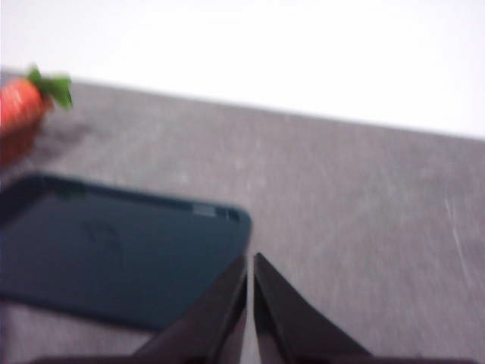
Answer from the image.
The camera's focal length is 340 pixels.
In this wrist-cam shot, is the tray seen at 114,249 on the left or the right side of the fingers? Answer in a sentence.
Answer:
I'm going with left.
Give me the depth of the tray seen at 114,249. Tell me briefly.
Answer:
Close to 31.0 cm.
